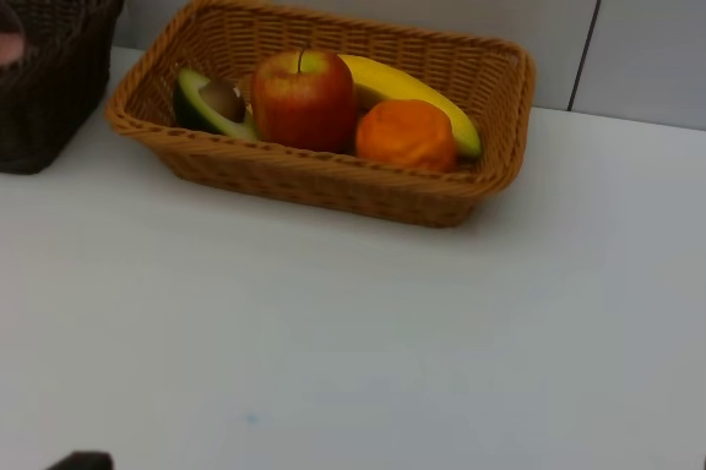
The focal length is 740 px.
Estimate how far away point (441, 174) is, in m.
0.500
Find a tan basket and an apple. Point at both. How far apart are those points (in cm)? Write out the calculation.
Tan basket: pixel (217, 37), depth ≈ 63.0 cm
Apple: pixel (305, 107), depth ≈ 52.7 cm
Difference in the image plane ≈ 12.0 cm
Depth difference = 63.0 - 52.7 = 10.3 cm
Distance = √(difference in the image plane² + depth difference²) = √(12.0² + 10.3²) = 15.8 cm
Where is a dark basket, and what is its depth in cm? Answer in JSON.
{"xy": [52, 91], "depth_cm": 53.9}
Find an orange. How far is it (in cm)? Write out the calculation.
Location: (406, 134)
Edge pixels: (359, 125), (455, 140)
Size in the image = √((455 - 359)² + (140 - 125)²) = 97 px
Actual size ≈ 7.0 cm
Distance from the camera = focal length × actual size / size in the image = 740 × 7.0 / 97 = 53.4 cm
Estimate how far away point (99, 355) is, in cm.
46.4
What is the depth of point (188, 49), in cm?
60.4
